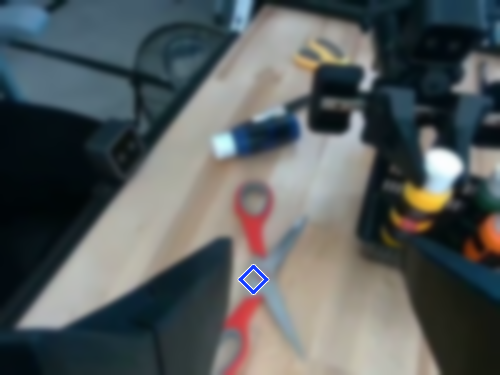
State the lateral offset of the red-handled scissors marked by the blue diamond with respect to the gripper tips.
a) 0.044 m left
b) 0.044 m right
a) 0.044 m left
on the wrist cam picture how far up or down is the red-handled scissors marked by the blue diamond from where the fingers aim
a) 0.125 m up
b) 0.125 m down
b) 0.125 m down
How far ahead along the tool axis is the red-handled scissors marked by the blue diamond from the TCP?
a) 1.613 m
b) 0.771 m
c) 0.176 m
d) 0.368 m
c) 0.176 m
